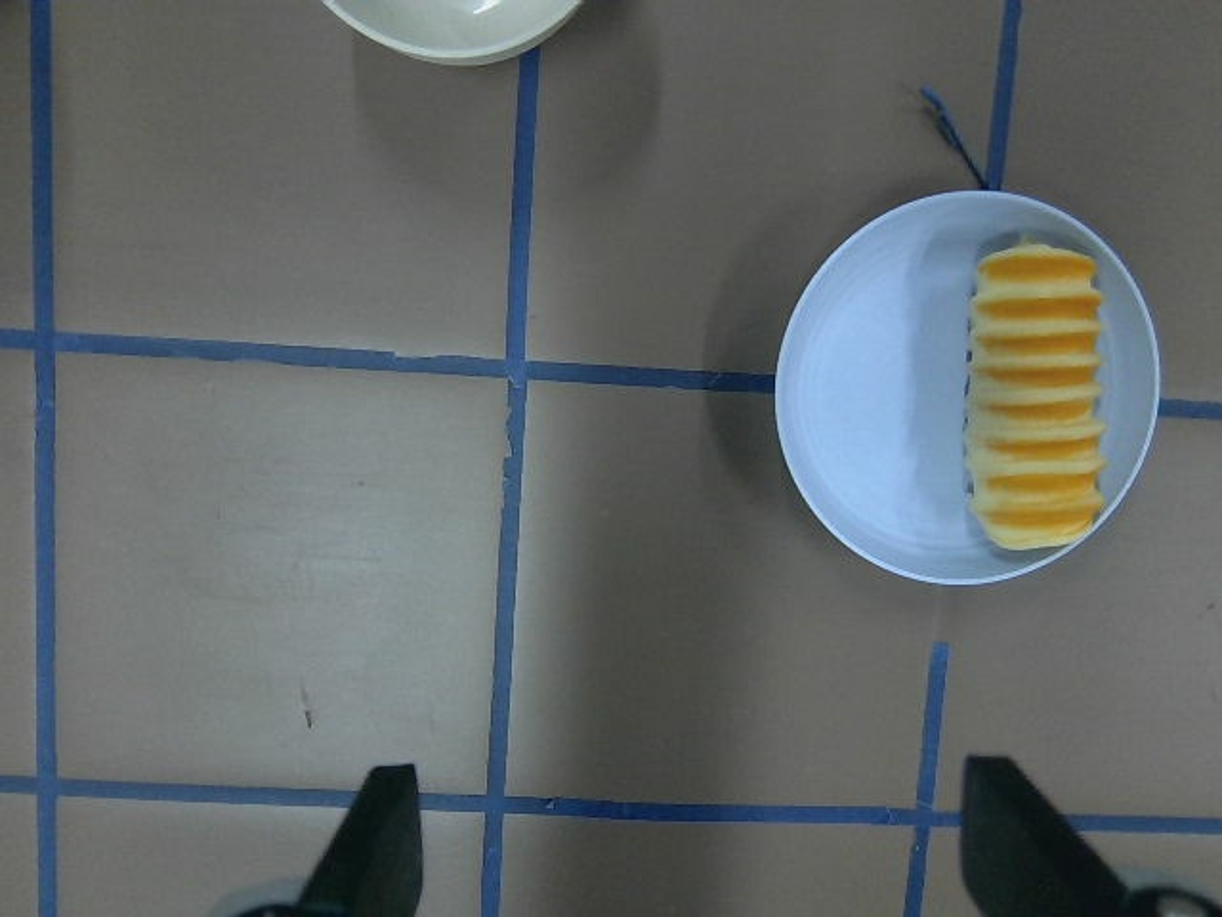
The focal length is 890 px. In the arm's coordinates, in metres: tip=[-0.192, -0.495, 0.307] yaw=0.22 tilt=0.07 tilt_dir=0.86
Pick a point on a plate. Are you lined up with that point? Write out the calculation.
Plate: pixel (871, 367)
Spot straight below the gripper: (611, 527)
Gap right in the picture ≈ 0.141 m
Gap up in the picture ≈ 0.082 m
Picture right, in the arm's axes = (cos(yaw), sin(yaw)) = (cos(0.22), sin(0.22)) = (0.976, 0.218)
Picture up, in the arm's axes = (-sin(yaw), cos(yaw)) = (-0.218, 0.976)
Move = gap right · picture right + gap up · picture up = 0.141 · (0.976, 0.218) + 0.082 · (-0.218, 0.976) = (0.120, 0.111) m
Goal = tip + move = (-0.192, -0.495) + (0.120, 0.111) = (-0.072, -0.384) m
Length of the move = √(0.120² + 0.111²) = 0.163 m
Lined up (within 0.02 m)? 0.163 ≥ 0.02, so no
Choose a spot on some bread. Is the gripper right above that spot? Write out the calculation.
Bread: pixel (1033, 434)
Spot straight below the gripper: (611, 527)
Gap right in the picture ≈ 0.209 m
Gap up in the picture ≈ 0.046 m
Picture right, in the arm's axes = (cos(yaw), sin(yaw)) = (cos(0.22), sin(0.22)) = (0.976, 0.218)
Picture up, in the arm's axes = (-sin(yaw), cos(yaw)) = (-0.218, 0.976)
Move = gap right · picture right + gap up · picture up = 0.209 · (0.976, 0.218) + 0.046 · (-0.218, 0.976) = (0.194, 0.090) m
Goal = tip + move = (-0.192, -0.495) + (0.194, 0.090) = (0.002, -0.405) m
Length of the move = √(0.194² + 0.090²) = 0.214 m
Lined up (within 0.02 m)? 0.214 ≥ 0.02, so no
